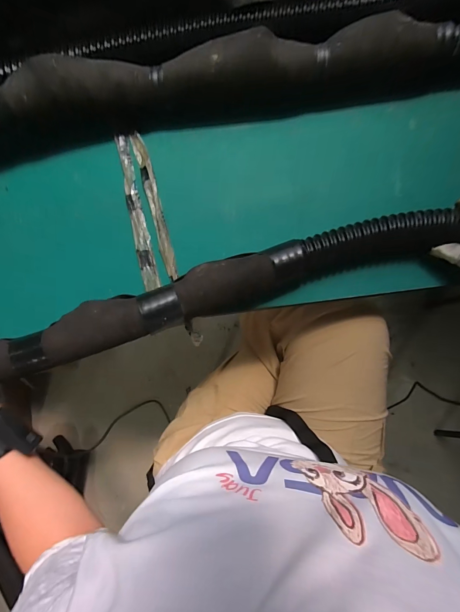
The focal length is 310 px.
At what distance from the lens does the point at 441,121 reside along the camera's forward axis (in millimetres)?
486

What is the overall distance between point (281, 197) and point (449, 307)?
0.97 meters

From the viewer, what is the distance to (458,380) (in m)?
1.15

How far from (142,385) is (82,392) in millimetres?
241

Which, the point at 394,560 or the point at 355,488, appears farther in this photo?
the point at 355,488

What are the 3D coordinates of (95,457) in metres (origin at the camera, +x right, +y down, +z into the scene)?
(-0.532, 0.602, 1.080)

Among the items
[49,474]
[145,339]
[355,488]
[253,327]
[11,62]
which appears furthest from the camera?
[145,339]

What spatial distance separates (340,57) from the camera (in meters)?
0.44

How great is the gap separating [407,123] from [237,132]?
22.0 cm

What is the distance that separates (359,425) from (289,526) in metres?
0.33

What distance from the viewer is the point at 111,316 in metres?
0.36

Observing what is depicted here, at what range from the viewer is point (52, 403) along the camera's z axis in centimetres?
111.1

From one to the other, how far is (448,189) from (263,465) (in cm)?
43.5

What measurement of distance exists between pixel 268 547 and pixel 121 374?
1.06 metres

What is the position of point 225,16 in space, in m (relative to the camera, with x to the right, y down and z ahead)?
(-0.012, -0.346, 0.452)

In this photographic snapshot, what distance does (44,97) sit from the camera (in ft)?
1.38

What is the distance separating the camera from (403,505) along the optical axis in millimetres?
246

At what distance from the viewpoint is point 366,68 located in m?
0.45

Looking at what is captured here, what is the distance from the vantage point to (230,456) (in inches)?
11.22

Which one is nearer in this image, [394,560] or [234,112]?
[394,560]

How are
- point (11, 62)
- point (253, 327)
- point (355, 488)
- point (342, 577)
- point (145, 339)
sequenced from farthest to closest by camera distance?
point (145, 339)
point (253, 327)
point (11, 62)
point (355, 488)
point (342, 577)

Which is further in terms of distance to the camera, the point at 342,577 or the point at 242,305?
the point at 242,305

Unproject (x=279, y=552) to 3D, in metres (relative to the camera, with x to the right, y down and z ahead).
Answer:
(0.033, 0.164, 0.183)
